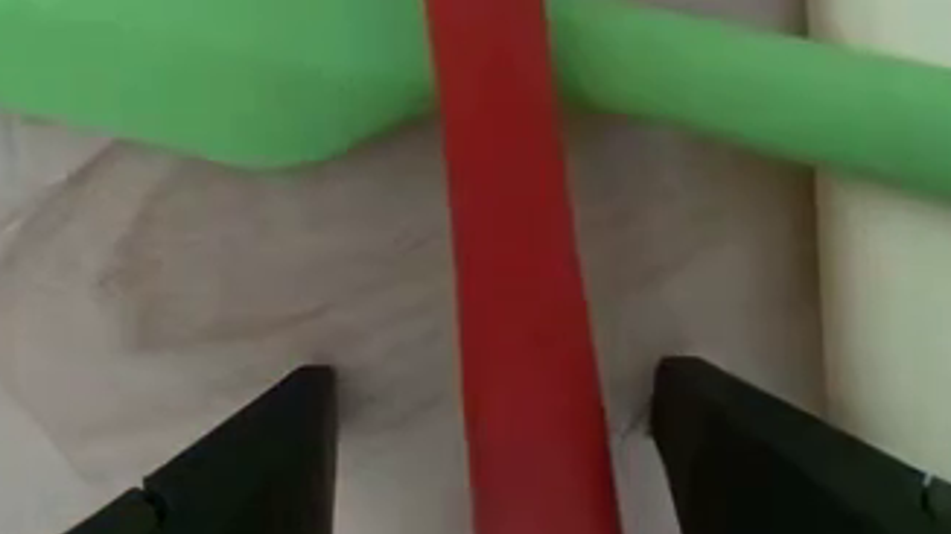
**Which of the red utensil handle at 509,249 or the pale handle at 929,331 would a right-to-left scan of the image pass over first?
A. the pale handle
B. the red utensil handle**
A. the pale handle

**If someone at the camera is told to take the leftmost of the two, which do they pick, the red utensil handle at 509,249 or the pale handle at 929,331?
A. the red utensil handle
B. the pale handle**
A. the red utensil handle

